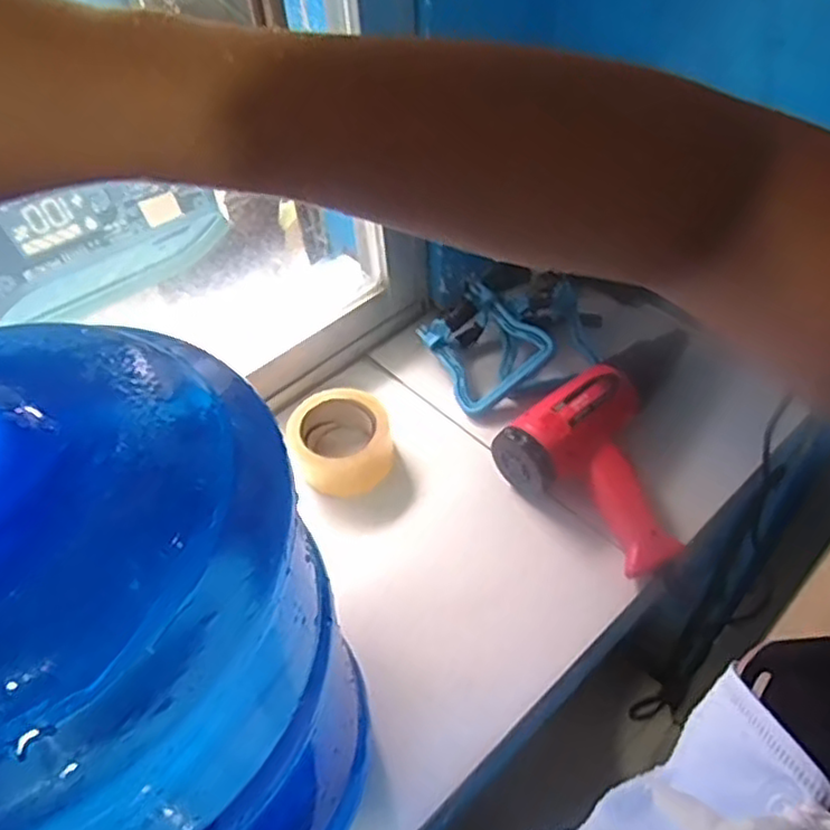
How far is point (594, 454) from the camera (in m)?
0.663
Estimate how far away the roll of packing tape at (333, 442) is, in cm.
73.6
